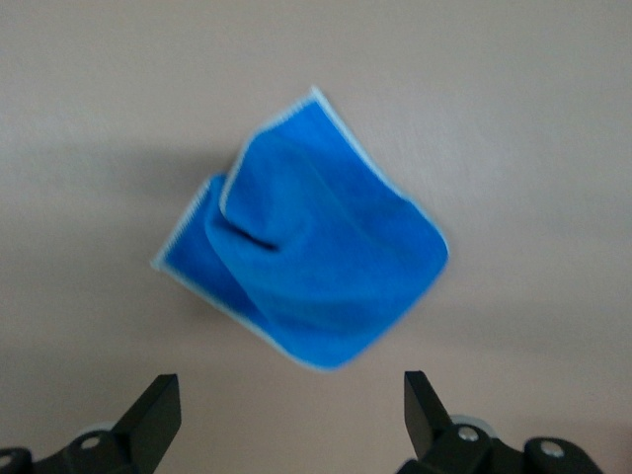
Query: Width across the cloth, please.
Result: About 14.9 cm
